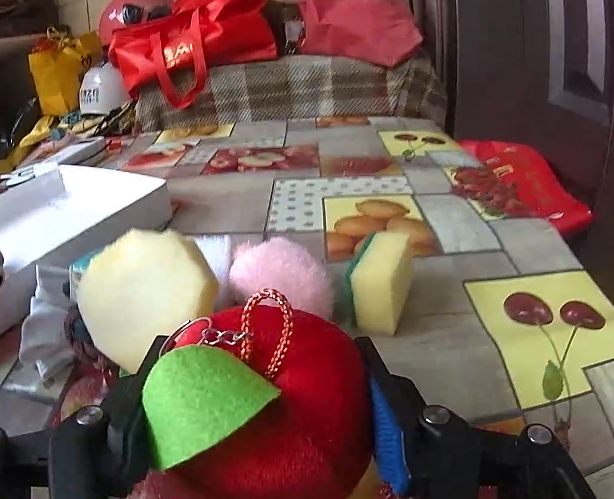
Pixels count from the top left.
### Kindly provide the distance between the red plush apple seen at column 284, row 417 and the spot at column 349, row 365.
2.5 cm.

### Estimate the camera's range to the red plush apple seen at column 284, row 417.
7.9 cm.

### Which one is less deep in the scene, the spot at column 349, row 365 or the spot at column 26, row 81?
The spot at column 349, row 365.

